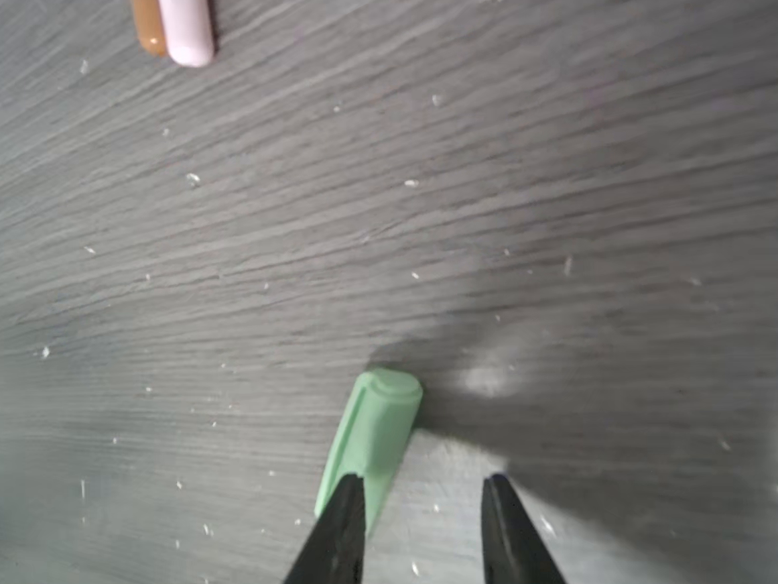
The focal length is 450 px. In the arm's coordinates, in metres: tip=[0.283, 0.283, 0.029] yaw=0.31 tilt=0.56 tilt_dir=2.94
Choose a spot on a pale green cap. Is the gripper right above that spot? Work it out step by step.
Pale green cap: pixel (378, 423)
Where the gripper would land: (450, 453)
Gap right in the picture ≈ -0.014 m
Gap up in the picture ≈ 0.009 m
Picture right, in the arm's axes = (cos(yaw), sin(yaw)) = (cos(0.31), sin(0.31)) = (0.952, 0.305)
Picture up, in the arm's axes = (-sin(yaw), cos(yaw)) = (-0.305, 0.952)
Move = gap right * picture right + gap up * picture up = -0.014 * (0.952, 0.305) + 0.009 * (-0.305, 0.952) = (-0.016, 0.004) m
New position = tip + move = (0.283, 0.283) + (-0.016, 0.004) = (0.267, 0.287) m
Distance to move = sqrt((-0.016)^2 + 0.004^2) = 0.016 m
Lined up (within 0.02 m)? 0.016 < 0.02, so yes
